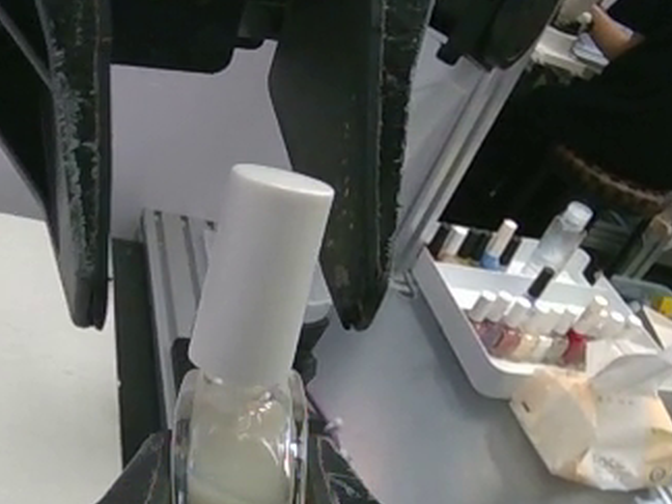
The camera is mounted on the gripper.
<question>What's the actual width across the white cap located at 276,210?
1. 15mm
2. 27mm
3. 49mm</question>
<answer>1.</answer>
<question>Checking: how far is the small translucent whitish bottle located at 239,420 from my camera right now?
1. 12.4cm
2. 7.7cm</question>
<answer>1.</answer>
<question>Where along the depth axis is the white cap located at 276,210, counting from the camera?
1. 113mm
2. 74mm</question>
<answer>1.</answer>
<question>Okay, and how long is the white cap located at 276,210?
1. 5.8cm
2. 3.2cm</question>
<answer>2.</answer>
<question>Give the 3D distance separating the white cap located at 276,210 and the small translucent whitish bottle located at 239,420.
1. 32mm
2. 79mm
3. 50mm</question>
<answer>1.</answer>
